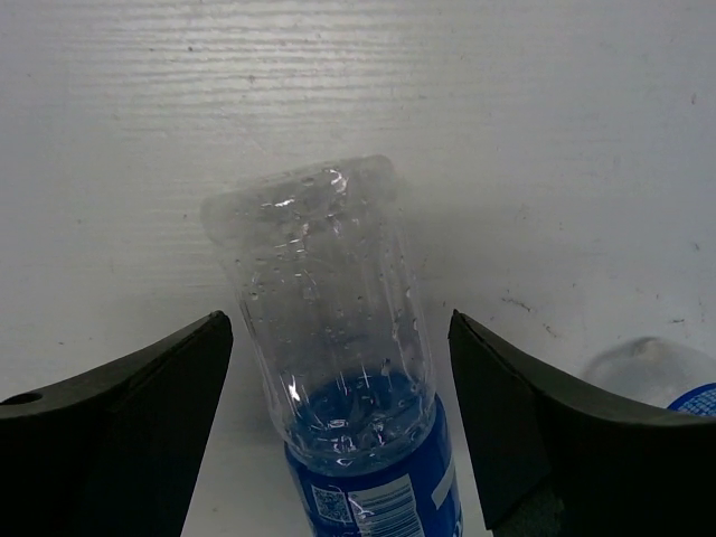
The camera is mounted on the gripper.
With pixel columns counted from the left edge, is the printed label at (x=697, y=405)'s column minus the centre column positive or negative? Answer: positive
Listing the printed label at (x=697, y=405) and the bottle at (x=309, y=239) by position from left to right, someone accidentally reversed the order. Which ended up first, the bottle at (x=309, y=239) or the printed label at (x=697, y=405)? Answer: the printed label
